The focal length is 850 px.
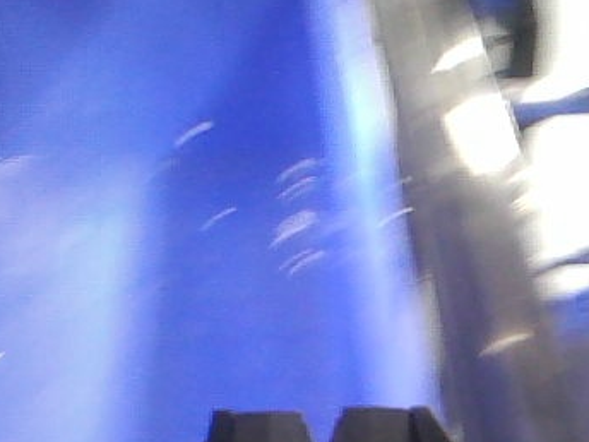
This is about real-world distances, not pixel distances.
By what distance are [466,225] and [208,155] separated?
7.65 inches

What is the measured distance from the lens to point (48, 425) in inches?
18.67

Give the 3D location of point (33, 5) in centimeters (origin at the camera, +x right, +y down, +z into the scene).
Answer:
(-16.3, -13.4, 54.0)

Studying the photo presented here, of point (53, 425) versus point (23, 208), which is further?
point (23, 208)

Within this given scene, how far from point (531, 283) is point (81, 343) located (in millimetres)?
269

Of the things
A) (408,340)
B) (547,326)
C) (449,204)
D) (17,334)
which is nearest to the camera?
(408,340)

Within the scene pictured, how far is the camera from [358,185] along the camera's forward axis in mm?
330

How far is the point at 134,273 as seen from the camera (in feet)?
1.834

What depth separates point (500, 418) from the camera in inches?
17.30

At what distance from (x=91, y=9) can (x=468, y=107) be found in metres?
0.255

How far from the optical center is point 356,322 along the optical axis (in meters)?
0.284

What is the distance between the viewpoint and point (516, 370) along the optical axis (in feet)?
1.468

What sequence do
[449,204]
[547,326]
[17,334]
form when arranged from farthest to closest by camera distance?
[449,204] → [17,334] → [547,326]

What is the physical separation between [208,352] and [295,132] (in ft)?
0.593

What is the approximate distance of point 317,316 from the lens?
0.531 metres

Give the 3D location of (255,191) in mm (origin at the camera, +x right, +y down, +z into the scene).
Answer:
(-28, -22, 616)

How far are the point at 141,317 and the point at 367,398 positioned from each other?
11.50 inches

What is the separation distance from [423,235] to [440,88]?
121 mm

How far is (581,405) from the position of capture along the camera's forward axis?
398 mm

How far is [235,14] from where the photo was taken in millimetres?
554

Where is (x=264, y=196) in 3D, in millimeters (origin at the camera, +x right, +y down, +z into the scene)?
(-21, -18, 613)

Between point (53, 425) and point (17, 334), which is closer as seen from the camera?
point (53, 425)
